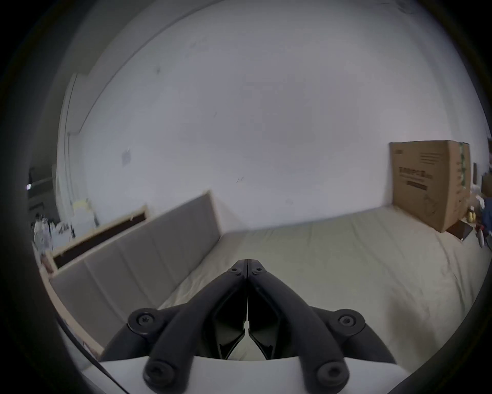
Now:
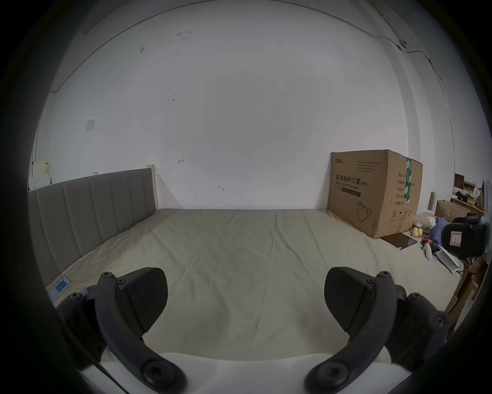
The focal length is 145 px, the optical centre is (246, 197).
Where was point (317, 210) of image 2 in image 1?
[385, 208]
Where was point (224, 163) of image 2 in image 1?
[288, 175]
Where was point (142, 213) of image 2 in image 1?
[210, 243]
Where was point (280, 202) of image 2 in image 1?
[350, 206]
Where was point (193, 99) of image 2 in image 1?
[236, 112]
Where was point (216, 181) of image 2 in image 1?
[283, 196]
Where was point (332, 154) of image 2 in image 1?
[391, 144]
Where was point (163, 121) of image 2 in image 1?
[209, 141]
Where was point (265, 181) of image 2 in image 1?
[333, 187]
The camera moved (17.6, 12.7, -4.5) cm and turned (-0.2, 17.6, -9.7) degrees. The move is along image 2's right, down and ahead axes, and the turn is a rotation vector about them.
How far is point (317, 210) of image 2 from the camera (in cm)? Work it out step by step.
Match in image 1: (385, 208)
Lens distortion: too large to triangulate
Estimated depth ≈ 109.3 cm
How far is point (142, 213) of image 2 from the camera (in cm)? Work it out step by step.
Match in image 1: (210, 243)
Lens distortion: too large to triangulate
Estimated depth ≈ 88.8 cm
